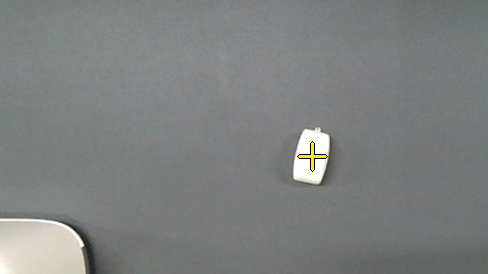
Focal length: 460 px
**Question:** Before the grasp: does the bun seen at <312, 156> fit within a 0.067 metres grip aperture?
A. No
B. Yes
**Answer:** B

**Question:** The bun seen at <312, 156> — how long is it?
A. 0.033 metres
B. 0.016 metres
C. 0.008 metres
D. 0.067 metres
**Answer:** D

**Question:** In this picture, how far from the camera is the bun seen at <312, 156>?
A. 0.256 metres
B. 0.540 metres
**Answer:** B

